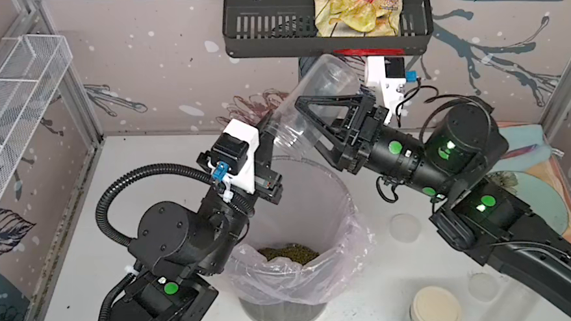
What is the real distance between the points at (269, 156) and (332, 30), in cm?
40.5
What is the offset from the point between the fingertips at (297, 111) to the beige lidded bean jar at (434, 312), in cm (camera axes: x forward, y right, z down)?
18.9, 22.4, 30.3
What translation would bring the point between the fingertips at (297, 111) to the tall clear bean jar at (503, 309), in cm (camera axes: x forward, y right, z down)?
33.7, 40.3, 34.2
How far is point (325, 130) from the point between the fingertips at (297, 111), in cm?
6.8
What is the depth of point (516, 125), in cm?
122.7
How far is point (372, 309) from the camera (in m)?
0.932
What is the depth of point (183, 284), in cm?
50.0
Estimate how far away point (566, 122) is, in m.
1.212
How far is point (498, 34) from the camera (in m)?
1.088
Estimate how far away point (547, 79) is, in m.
1.181
